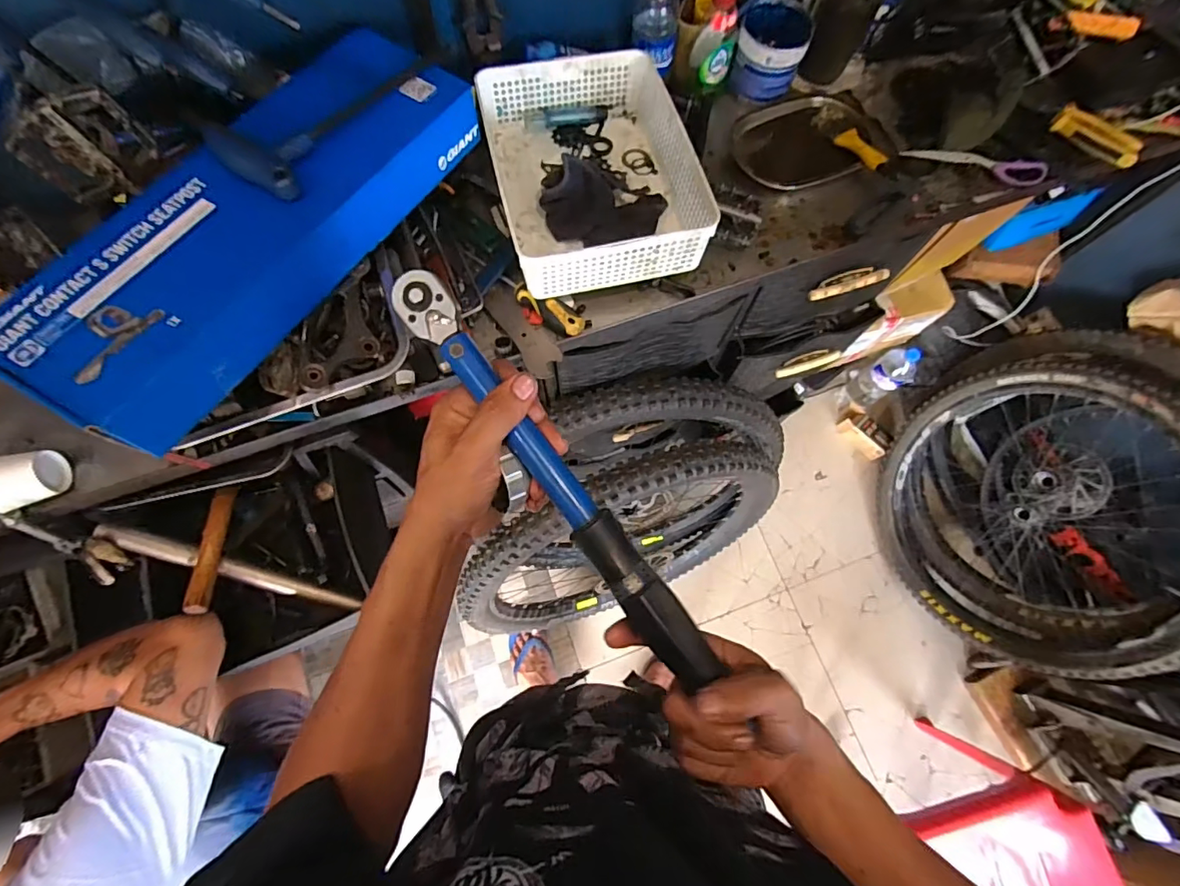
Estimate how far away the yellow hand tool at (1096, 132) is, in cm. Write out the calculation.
Opposite edges: (1055, 115), (1138, 160)
Actual span across the view ≈ 13.9 cm
Apparent span = √((1138 - 1055)² + (160 - 115)²) = 94 px
Focal length ≈ 510 px
Depth = focal length × actual span / apparent span = 510 × 13.9 / 94 = 75.4 cm
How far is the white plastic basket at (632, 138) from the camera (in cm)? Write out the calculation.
Opposite edges: (571, 56), (625, 286)
Actual span across the view ≈ 31.5 cm
Apparent span = √((625 - 571)² + (286 - 56)²) = 236 px
Depth = focal length × actual span / apparent span = 510 × 31.5 / 236 = 68.1 cm
